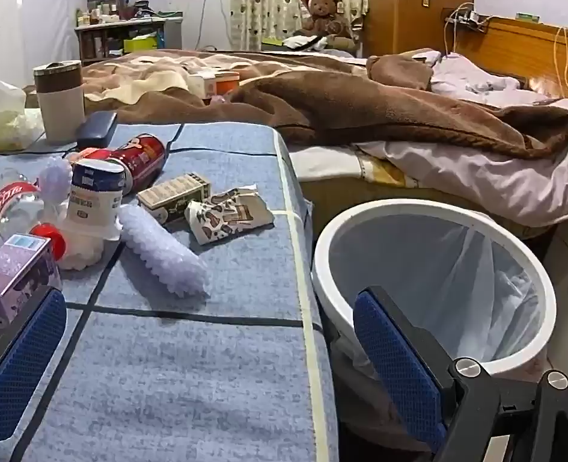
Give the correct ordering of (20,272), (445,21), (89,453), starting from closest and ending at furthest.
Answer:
(89,453), (20,272), (445,21)

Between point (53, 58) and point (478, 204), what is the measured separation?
2.445 m

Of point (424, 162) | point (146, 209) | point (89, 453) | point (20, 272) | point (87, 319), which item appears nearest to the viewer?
point (89, 453)

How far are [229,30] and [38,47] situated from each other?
1442 millimetres

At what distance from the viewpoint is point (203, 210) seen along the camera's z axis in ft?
1.064

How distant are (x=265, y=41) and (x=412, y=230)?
247.8 cm

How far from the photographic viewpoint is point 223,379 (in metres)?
0.213

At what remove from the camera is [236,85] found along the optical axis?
3.263 feet

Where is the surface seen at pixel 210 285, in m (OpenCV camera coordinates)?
(-0.056, 0.043, 0.283)

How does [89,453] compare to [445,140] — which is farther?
[445,140]

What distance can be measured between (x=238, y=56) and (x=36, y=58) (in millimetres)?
1261

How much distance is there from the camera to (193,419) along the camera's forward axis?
0.605 ft

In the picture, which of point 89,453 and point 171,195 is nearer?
point 89,453

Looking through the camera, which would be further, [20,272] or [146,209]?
[146,209]

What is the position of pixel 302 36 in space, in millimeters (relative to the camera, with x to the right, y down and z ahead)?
(183, -1359, 2390)

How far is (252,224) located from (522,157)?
0.749 m

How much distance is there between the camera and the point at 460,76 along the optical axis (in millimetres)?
1407

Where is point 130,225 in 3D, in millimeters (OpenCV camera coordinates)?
(-129, -3, 295)

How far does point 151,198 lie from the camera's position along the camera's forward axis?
32.9cm

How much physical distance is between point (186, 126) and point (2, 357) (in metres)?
0.582

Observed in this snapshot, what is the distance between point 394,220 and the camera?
0.402m

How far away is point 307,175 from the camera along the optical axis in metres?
0.760

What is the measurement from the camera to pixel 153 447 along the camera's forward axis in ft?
0.541
